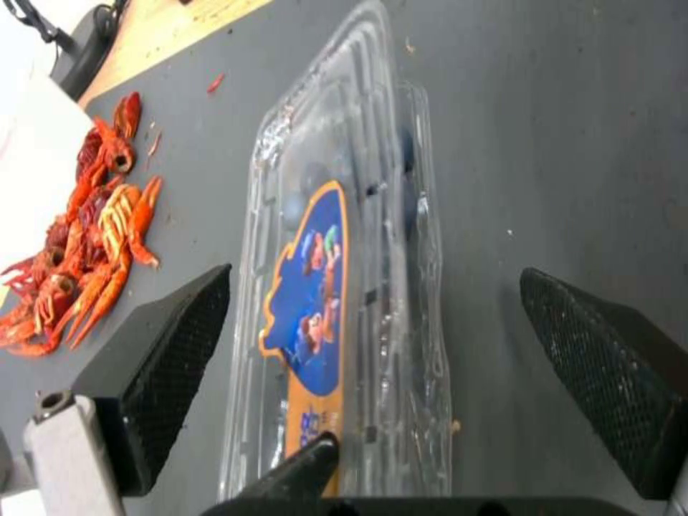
Farther one, the surface at (x=498, y=262) or the surface at (x=33, y=175)?
the surface at (x=33, y=175)
Find the distance between the surface at (x=639, y=264) and the camera. I need it in inches. Roughly is fine.
roughly 5in
Would you say the surface at (x=506, y=41) is behind the surface at (x=244, y=119), depth-wise, from the camera's view? (yes/no)
no
